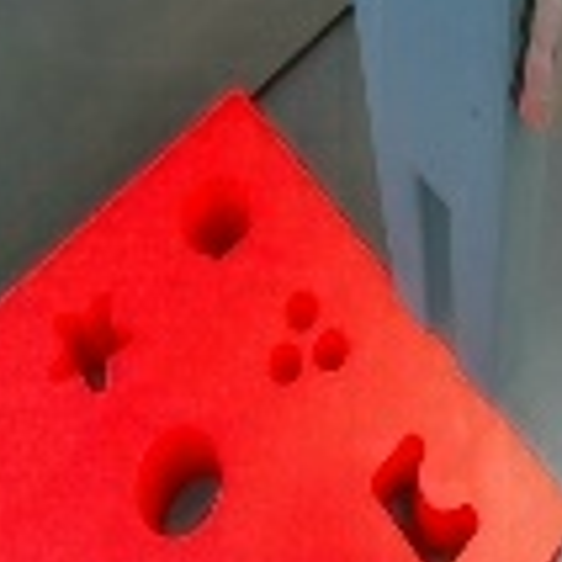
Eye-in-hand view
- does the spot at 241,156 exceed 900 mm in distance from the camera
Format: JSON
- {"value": false}
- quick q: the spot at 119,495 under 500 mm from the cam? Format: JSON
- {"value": true}
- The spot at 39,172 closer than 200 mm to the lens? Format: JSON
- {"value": false}
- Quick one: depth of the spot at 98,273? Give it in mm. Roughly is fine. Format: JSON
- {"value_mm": 398}
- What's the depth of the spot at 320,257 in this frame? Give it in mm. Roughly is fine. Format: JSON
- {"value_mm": 388}
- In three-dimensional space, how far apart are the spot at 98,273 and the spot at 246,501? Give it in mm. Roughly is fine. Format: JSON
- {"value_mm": 108}
